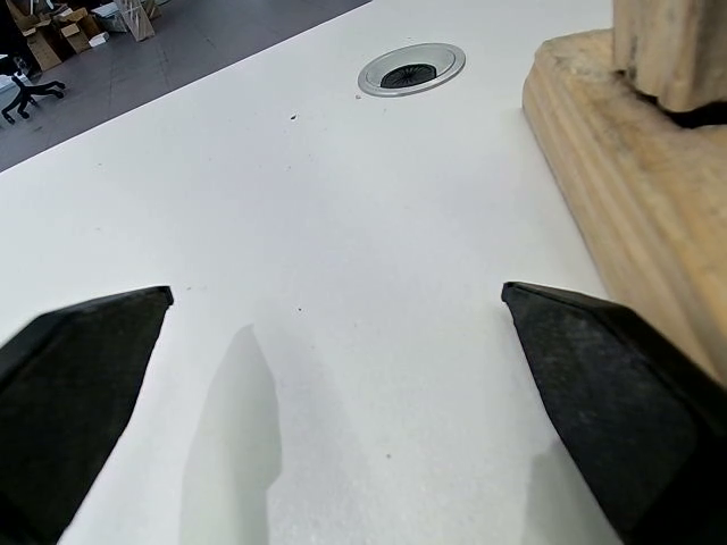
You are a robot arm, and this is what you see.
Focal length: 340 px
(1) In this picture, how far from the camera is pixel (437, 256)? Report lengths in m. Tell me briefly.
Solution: From the viewpoint of this photo, pixel (437, 256) is 0.131 meters away.
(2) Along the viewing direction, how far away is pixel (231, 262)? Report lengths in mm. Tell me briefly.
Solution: Measured from the camera, pixel (231, 262) is 155 millimeters away.
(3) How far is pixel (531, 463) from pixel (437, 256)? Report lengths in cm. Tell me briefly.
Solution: Between pixel (531, 463) and pixel (437, 256), the distance is 7.3 centimeters.
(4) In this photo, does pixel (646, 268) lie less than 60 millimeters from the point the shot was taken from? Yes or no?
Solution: no
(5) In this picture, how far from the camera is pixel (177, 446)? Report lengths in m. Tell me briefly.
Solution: The depth of pixel (177, 446) is 0.108 meters.
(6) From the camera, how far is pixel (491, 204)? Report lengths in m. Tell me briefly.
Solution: From where the picture was taken, pixel (491, 204) is about 0.140 meters away.
